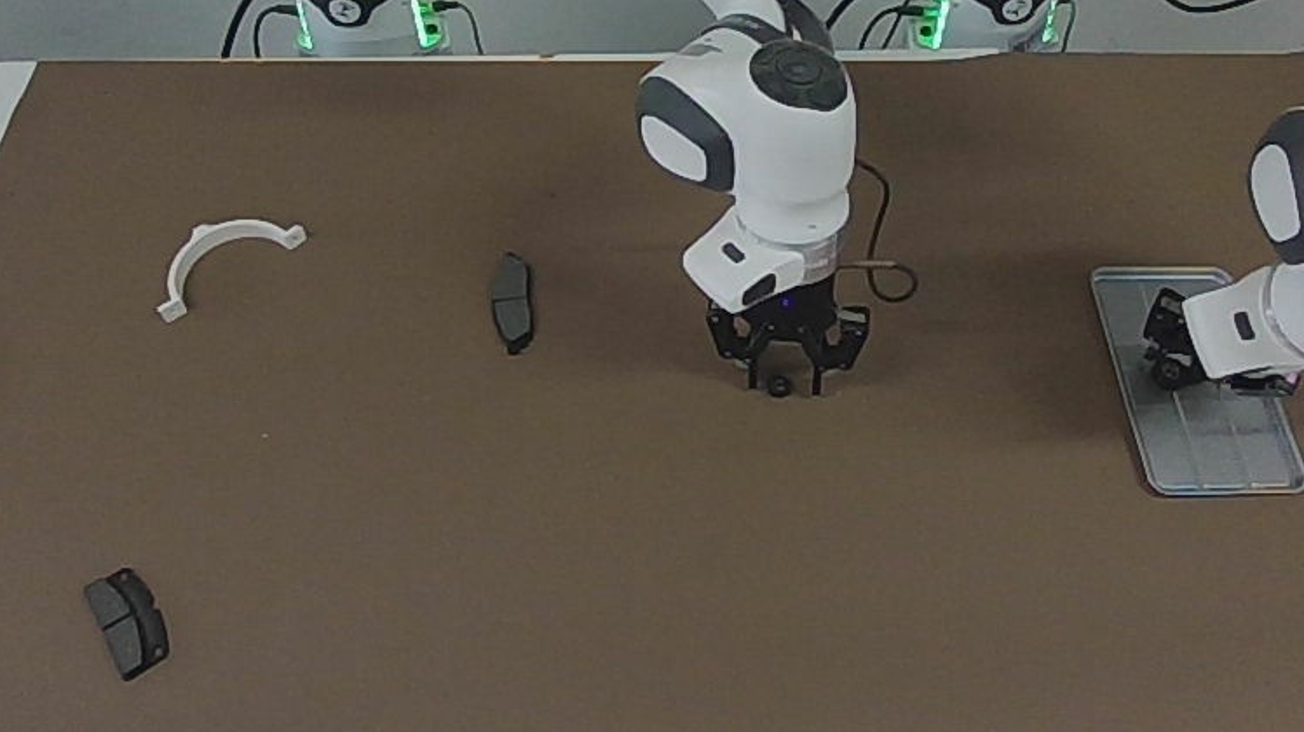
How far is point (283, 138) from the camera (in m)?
1.16
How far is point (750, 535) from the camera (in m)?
0.91
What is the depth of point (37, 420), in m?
0.95
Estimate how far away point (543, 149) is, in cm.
115.8
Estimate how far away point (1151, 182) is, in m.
1.14
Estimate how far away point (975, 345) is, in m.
1.02
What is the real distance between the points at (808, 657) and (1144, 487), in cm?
33.7
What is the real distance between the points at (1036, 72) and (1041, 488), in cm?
51.5
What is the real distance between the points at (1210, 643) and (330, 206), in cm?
90.4
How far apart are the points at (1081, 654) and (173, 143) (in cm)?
101.8
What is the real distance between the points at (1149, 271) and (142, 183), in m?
1.03
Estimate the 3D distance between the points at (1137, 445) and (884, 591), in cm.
27.6
